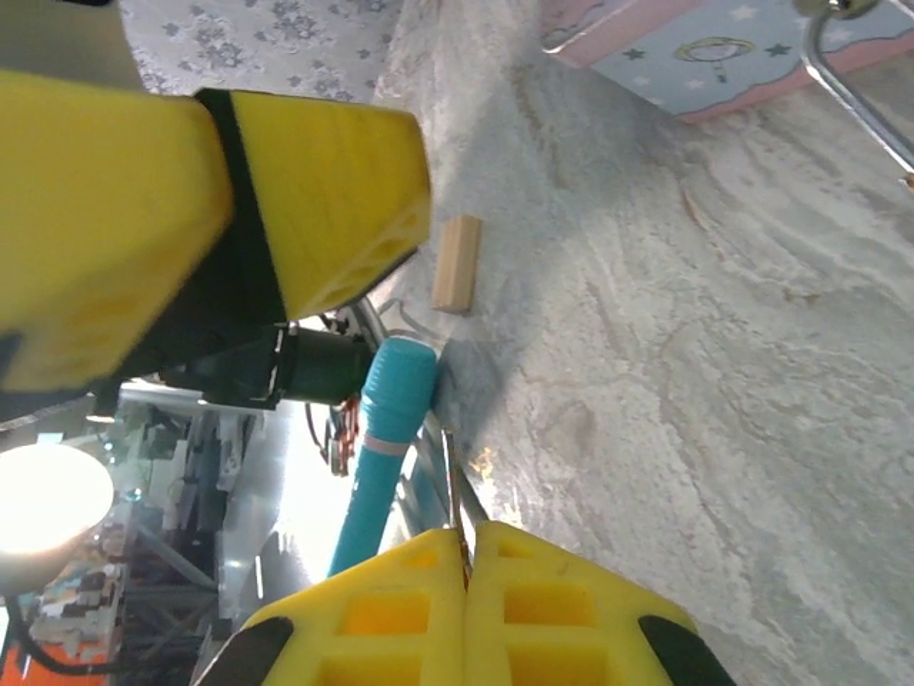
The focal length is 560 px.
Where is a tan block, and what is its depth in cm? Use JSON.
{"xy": [457, 262], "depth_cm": 35.4}
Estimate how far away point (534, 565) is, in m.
0.076
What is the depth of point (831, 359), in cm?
16.4
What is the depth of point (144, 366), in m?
0.137
